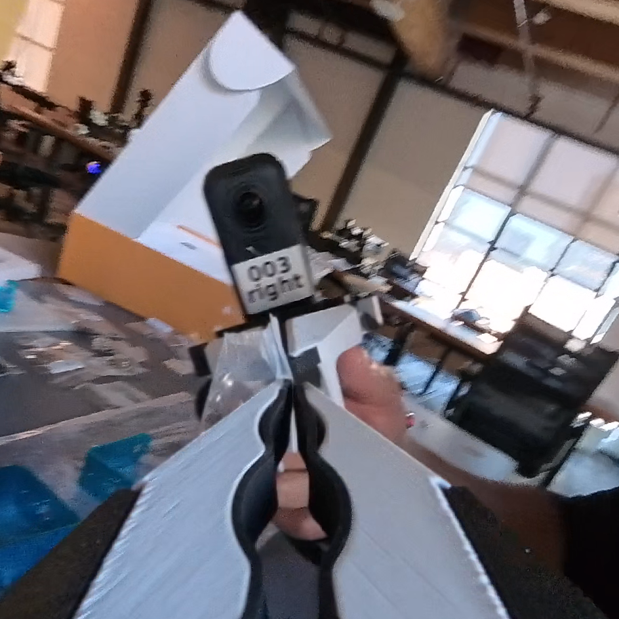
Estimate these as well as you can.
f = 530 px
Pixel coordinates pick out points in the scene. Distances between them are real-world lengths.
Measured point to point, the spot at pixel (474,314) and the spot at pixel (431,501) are 4.52 metres apart.
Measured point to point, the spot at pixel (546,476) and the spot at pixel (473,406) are 0.63 metres apart.
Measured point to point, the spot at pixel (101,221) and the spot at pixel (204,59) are 0.21 metres apart.
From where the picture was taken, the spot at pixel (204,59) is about 0.65 metres away.
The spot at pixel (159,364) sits 0.56 metres from the camera.
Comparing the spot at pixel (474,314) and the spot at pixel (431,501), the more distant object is the spot at pixel (474,314).
